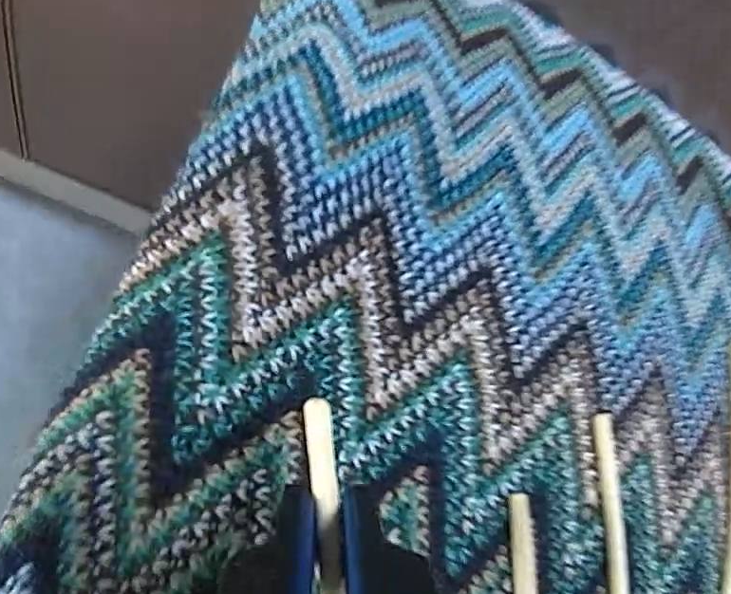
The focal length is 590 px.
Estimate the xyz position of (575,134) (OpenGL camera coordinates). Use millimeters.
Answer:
(97, 76, -249)

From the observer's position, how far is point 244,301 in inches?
5.84

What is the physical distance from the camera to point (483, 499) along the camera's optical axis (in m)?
0.16

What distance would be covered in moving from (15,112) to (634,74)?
0.53m

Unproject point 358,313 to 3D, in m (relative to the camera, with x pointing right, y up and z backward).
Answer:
(-0.002, -0.005, -0.165)

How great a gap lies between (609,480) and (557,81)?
0.622ft

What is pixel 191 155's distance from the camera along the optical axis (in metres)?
0.16

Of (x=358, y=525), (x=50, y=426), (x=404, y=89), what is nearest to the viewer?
(x=358, y=525)

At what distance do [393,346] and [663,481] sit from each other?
0.12 m

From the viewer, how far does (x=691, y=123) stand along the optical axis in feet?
1.04

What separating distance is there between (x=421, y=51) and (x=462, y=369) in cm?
13.5

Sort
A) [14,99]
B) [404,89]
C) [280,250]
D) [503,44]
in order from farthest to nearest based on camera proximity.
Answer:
[14,99] > [503,44] > [404,89] > [280,250]

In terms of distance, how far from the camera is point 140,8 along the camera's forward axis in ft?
1.16

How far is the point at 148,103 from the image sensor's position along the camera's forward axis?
0.44 meters

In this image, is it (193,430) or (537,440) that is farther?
(537,440)

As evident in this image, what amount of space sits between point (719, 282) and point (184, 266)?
9.62 inches

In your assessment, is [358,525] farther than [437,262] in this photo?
No

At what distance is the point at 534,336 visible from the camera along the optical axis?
0.19 metres

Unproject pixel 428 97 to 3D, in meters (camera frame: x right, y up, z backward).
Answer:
(0.025, 0.077, -0.215)

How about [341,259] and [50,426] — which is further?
[341,259]

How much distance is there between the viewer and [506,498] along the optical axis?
0.16 m

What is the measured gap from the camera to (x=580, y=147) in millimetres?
246

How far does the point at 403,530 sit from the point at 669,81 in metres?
0.30
